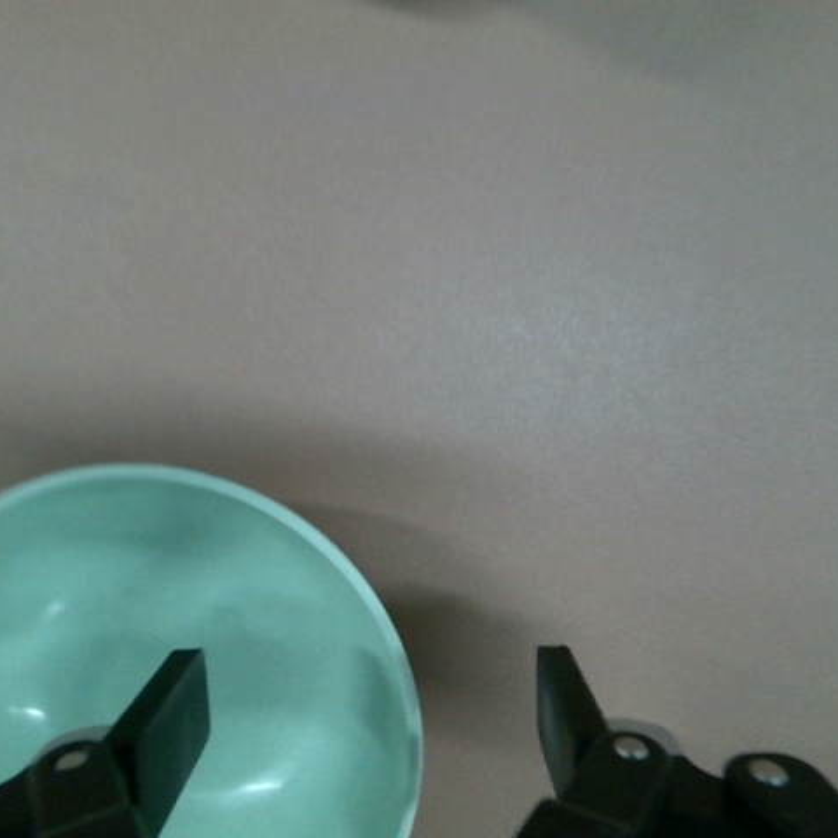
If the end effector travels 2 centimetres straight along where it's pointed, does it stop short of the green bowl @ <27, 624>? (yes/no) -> yes
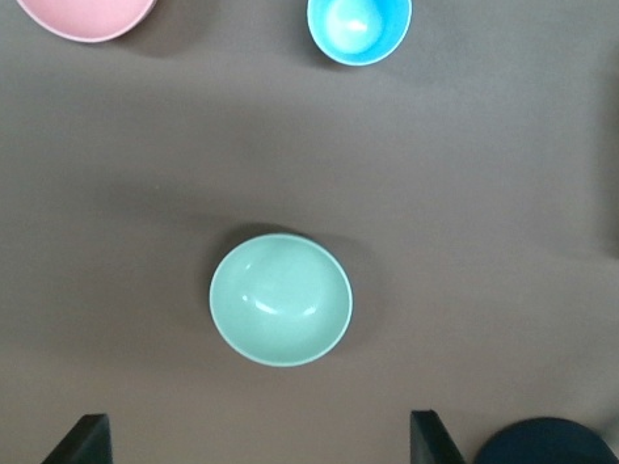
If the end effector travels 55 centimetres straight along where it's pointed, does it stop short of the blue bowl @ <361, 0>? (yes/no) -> no
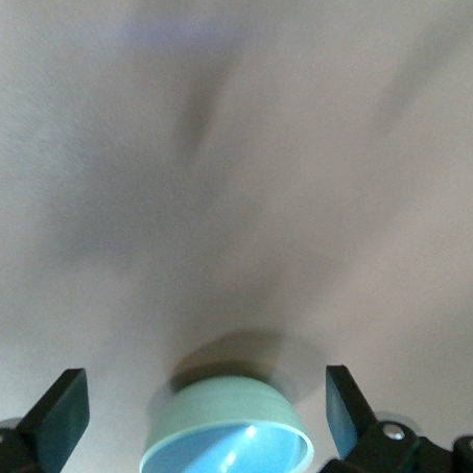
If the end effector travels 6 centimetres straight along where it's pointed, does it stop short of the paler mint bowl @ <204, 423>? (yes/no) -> yes
